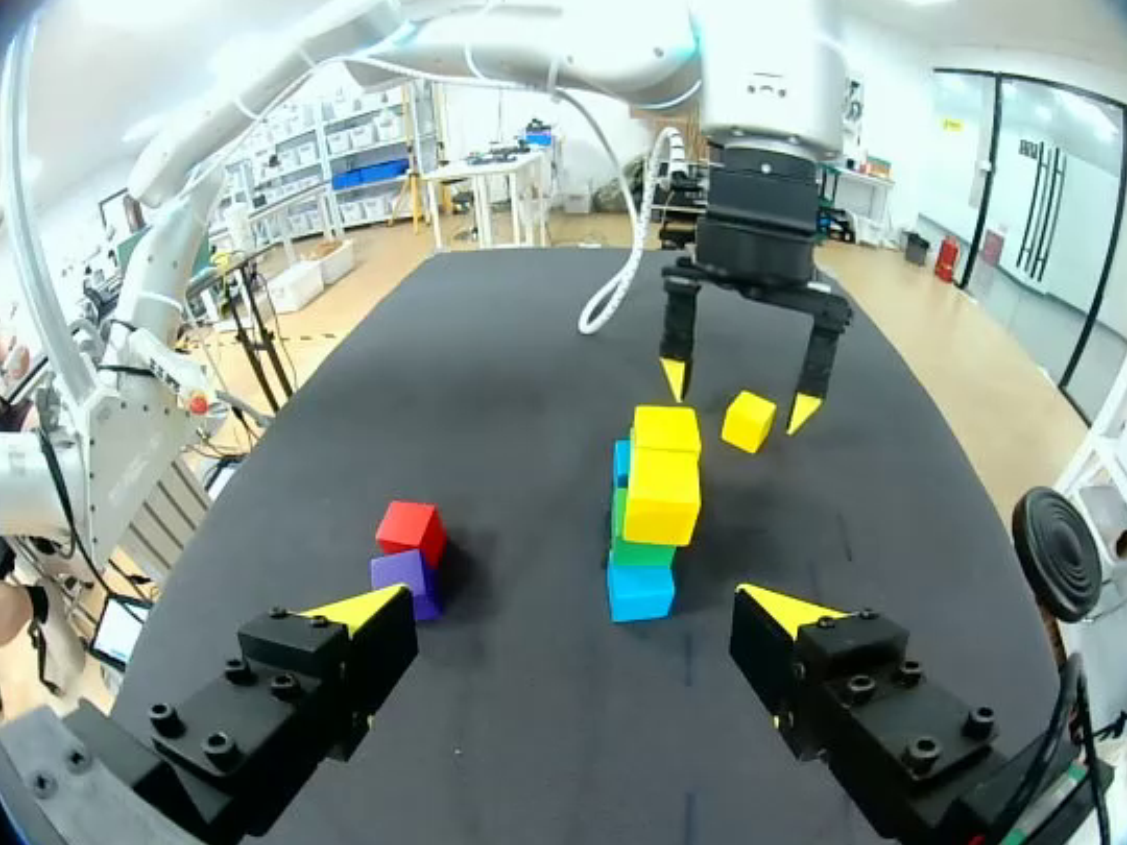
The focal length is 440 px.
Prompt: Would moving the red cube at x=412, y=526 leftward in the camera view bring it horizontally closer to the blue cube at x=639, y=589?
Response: no

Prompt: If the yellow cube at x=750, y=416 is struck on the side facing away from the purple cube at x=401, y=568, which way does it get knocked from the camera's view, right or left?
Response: left

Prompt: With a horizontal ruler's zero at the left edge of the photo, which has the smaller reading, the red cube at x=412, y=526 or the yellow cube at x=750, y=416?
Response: the red cube

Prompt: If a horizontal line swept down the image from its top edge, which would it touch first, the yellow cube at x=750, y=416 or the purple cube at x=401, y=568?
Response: the yellow cube

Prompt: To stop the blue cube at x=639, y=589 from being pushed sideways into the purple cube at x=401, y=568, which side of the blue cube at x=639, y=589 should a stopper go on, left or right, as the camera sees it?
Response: left

